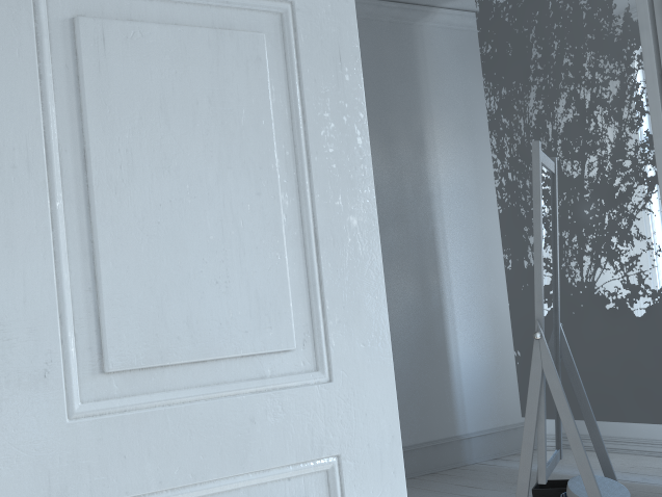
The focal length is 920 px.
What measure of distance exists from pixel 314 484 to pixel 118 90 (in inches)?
25.6

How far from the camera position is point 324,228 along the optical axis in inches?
57.2

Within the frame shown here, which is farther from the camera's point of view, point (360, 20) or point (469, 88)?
point (469, 88)

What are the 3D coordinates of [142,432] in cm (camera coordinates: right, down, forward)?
(-26, 25, 125)

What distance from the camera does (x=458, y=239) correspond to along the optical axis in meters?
5.79

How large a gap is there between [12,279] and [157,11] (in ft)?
1.47

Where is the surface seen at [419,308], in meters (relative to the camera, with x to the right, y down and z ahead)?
(0.53, 0.36, 5.54)

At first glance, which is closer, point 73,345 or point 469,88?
point 73,345

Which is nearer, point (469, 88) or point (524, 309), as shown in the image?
point (524, 309)

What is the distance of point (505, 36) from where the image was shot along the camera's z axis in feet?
17.9

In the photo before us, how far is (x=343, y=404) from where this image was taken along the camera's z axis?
144 centimetres

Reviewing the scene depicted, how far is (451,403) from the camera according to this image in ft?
18.4

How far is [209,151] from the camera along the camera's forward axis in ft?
4.44

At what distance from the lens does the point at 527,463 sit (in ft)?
10.0

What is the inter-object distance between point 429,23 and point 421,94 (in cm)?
47

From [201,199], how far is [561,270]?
13.5ft

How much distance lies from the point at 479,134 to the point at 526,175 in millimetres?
722

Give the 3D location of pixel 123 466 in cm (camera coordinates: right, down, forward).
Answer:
(-28, 29, 122)

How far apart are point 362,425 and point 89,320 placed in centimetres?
47

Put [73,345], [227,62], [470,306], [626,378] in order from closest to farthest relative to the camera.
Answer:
[73,345] < [227,62] < [626,378] < [470,306]

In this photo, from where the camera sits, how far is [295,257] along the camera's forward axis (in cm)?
143

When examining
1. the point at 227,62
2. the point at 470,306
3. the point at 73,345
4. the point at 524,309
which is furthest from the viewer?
the point at 470,306

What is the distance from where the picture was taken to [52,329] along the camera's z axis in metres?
1.19
